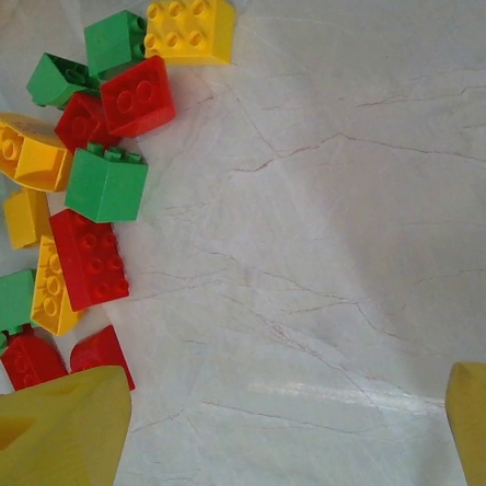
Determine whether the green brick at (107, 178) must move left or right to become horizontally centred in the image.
Right

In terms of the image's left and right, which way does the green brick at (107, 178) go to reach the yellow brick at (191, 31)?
Right

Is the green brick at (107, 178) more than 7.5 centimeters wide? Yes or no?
No

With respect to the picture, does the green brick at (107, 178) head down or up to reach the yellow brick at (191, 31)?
Up

